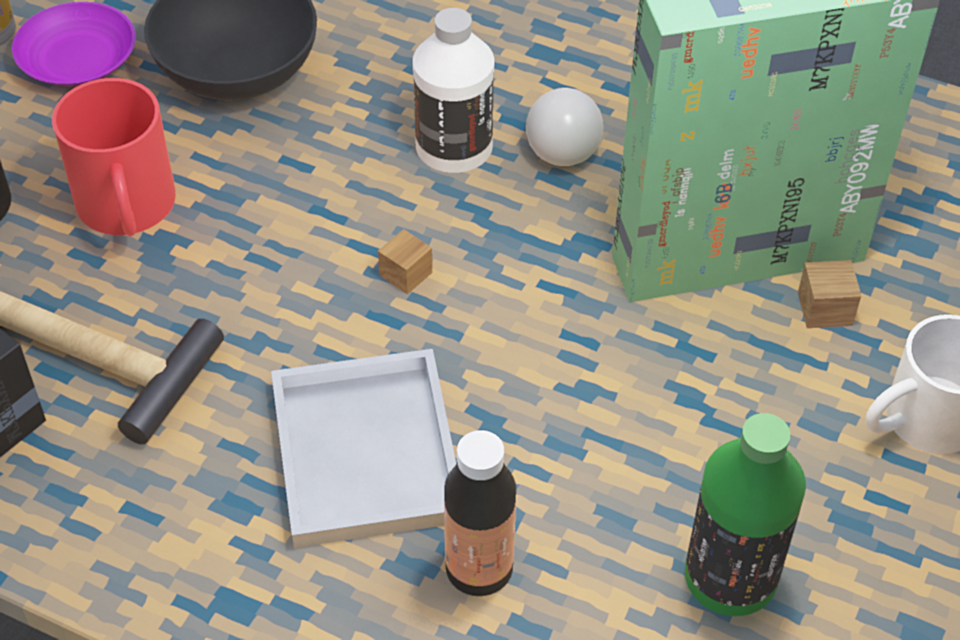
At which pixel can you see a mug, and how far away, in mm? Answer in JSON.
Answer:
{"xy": [121, 174], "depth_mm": 1308}

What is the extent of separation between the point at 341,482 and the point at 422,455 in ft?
0.212

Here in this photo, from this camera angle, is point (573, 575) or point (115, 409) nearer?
point (573, 575)

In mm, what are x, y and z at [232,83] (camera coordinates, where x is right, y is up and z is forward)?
(-214, 205, 1422)

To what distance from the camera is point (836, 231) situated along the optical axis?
4.358 feet

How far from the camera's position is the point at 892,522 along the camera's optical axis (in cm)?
121.0

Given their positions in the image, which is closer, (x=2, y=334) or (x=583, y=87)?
(x=2, y=334)

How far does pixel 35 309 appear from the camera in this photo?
1.300 m

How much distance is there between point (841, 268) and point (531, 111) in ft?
0.971

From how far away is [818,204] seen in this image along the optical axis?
129.6 cm

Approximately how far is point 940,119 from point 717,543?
1.838 feet

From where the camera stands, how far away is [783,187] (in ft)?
4.167

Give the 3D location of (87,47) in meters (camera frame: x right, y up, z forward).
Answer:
(-0.363, 0.252, 1.522)

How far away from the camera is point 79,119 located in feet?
4.497

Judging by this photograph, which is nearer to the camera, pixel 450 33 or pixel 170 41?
pixel 450 33

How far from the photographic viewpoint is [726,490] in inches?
41.97

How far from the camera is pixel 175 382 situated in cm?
125.7

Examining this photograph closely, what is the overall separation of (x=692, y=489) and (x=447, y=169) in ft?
1.233

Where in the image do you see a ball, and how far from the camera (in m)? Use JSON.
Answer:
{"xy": [564, 127], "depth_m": 1.385}
